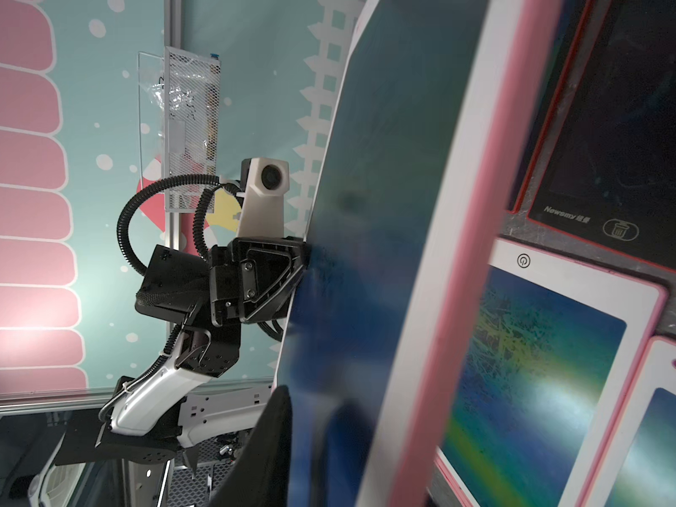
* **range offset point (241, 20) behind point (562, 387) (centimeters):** 31.2
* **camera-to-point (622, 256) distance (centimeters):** 22.1
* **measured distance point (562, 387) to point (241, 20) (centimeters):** 74.4
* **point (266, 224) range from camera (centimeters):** 26.0
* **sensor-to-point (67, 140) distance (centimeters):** 53.8
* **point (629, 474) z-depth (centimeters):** 21.0
